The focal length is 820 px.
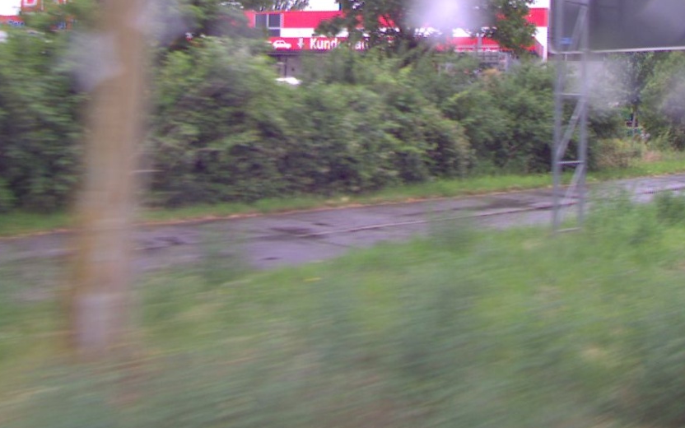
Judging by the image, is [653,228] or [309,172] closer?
[653,228]

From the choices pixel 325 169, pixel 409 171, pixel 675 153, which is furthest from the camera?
pixel 675 153

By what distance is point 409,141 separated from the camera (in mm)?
15218

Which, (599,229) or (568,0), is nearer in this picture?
(599,229)

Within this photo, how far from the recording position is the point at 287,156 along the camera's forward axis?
13039 mm

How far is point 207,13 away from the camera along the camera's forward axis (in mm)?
18065

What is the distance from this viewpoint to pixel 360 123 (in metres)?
14.2

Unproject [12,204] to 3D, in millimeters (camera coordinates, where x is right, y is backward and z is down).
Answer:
(-4122, -10139, -111)

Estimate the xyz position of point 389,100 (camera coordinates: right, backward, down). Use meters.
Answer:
(0.91, -15.69, -2.10)

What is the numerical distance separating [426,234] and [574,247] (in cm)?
141

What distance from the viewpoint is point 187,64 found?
41.2 feet

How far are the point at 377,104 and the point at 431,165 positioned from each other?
1.95m

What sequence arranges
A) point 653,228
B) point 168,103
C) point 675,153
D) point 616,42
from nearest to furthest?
1. point 653,228
2. point 616,42
3. point 168,103
4. point 675,153

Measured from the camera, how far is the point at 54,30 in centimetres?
1192

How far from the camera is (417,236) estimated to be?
8050mm

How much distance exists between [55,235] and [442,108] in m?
9.96

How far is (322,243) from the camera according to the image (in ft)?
30.2

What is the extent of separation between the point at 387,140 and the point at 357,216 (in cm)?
342

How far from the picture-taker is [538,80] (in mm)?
19626

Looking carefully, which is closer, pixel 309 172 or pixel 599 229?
pixel 599 229

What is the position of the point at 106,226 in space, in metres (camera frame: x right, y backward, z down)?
(-2.93, -10.15, 0.15)

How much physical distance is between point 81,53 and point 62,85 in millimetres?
540

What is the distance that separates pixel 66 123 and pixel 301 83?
4.97 metres
